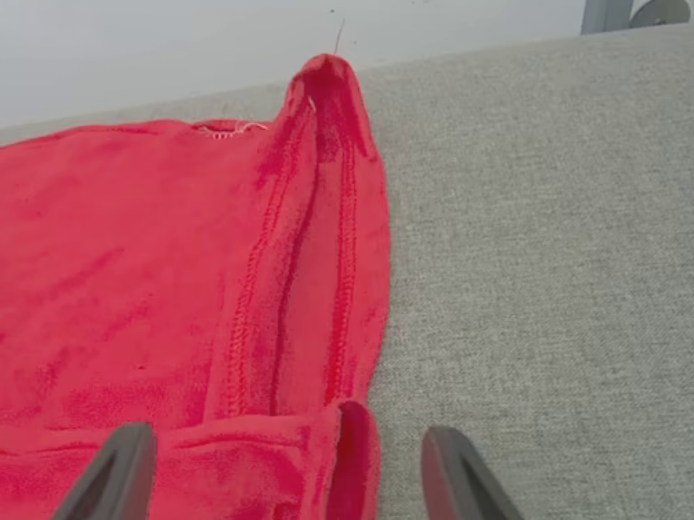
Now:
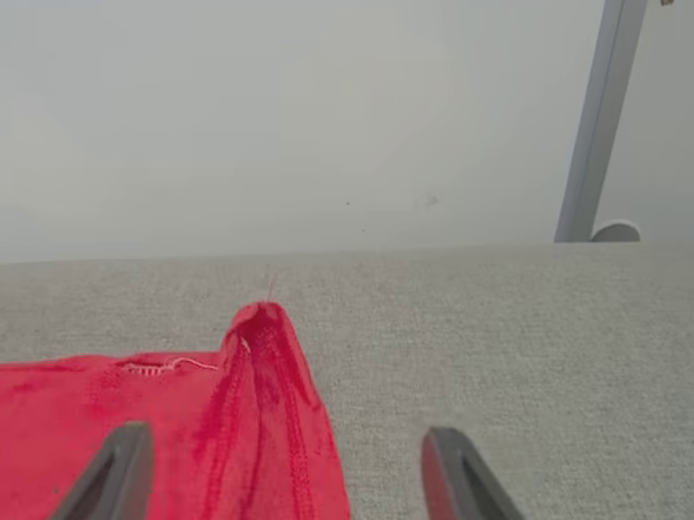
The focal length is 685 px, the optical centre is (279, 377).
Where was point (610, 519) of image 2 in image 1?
[589, 401]
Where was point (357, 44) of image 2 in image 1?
out of view
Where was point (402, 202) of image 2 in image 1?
[396, 2]
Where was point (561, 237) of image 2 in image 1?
[590, 24]
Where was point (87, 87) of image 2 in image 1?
out of view
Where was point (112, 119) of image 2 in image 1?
out of view
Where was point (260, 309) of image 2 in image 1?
moved
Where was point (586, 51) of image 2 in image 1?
out of view
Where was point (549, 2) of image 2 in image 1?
out of view
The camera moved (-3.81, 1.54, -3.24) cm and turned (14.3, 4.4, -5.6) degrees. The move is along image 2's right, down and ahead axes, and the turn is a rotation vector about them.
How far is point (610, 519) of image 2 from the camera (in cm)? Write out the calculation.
Match in image 1: (589, 401)
Lens distortion: small
Without the rotation = (589, 401) rotated by (-14.3, -4.4, 5.6) degrees = (528, 602)
Parallax in y = 602 - 519 = 83 px
Pixels from centre = 602 - 377 = 225 px
Depth = (focal length * move down - pixels from centre * move ahead) / parallax = (685 * 1.54 - 225 * (-3.24)) / 83 = (1054.9 - (-729)) / 83 = 1783.9 / 83 = 21.5 cm
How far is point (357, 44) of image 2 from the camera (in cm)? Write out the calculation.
Match in image 1: out of view, so can't triangulate
Depth by eye ≈ 46.9 cm
